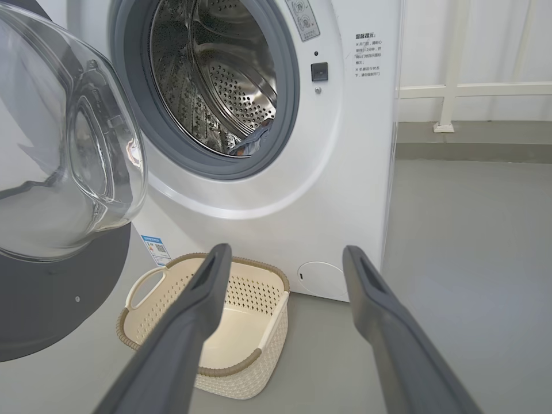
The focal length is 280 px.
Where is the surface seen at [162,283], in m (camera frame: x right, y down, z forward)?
(-0.222, 0.151, 0.554)

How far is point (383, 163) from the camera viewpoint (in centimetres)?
37.3

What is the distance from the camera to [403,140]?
105.3 cm

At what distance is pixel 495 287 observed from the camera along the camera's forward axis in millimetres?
562

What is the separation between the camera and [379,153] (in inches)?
14.47

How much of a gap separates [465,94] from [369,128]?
34.46 inches

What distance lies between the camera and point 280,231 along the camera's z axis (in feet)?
1.679

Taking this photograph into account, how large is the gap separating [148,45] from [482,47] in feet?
3.440

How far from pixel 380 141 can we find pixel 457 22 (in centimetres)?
82.0

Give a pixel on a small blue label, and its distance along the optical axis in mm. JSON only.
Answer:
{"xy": [157, 246], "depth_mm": 687}

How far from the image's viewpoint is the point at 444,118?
102.2 centimetres

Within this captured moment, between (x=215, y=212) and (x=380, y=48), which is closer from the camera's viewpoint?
(x=380, y=48)

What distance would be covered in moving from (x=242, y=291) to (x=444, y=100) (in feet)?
3.143

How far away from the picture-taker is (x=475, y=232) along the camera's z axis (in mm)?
703

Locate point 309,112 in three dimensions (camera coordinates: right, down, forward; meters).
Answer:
(0.046, -0.130, 0.388)

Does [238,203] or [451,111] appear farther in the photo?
[451,111]

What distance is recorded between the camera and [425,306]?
55.1cm
